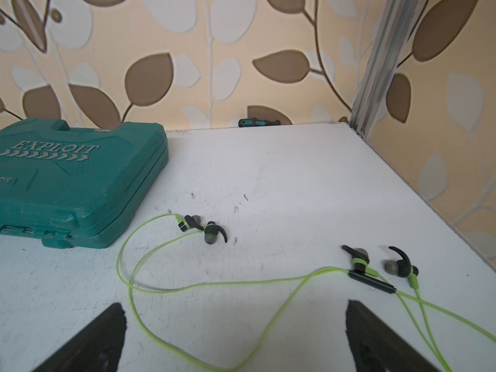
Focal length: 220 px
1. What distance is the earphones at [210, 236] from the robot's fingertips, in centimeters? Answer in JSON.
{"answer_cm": 14.8}
